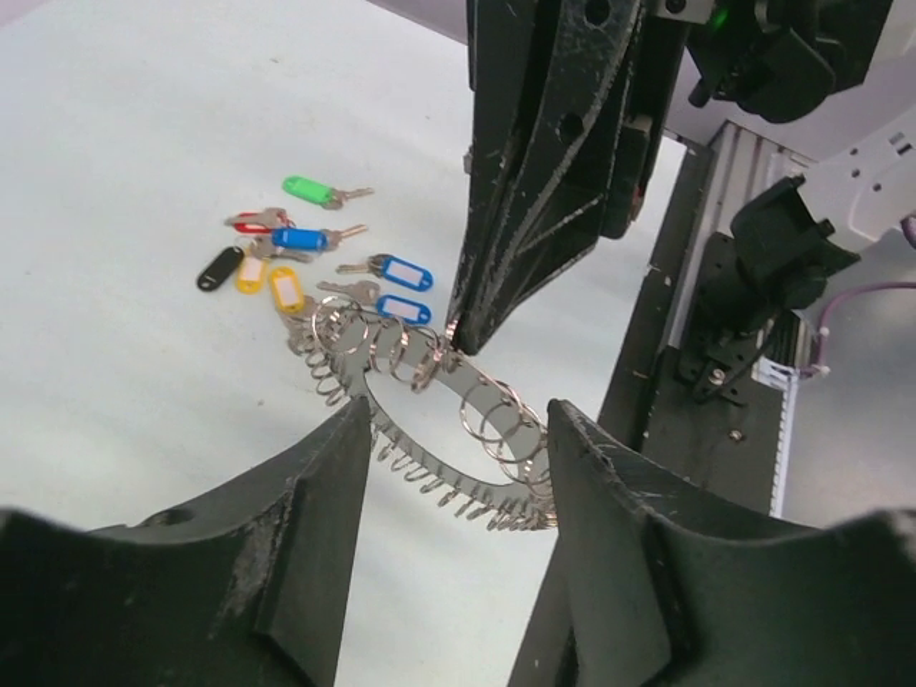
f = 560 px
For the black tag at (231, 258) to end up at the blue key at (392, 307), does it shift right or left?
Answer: Right.
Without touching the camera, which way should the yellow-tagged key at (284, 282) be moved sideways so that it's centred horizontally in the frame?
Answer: Right.
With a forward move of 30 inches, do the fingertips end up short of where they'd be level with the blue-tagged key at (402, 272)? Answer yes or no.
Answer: No.
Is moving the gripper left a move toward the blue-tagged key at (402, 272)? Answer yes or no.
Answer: Yes.
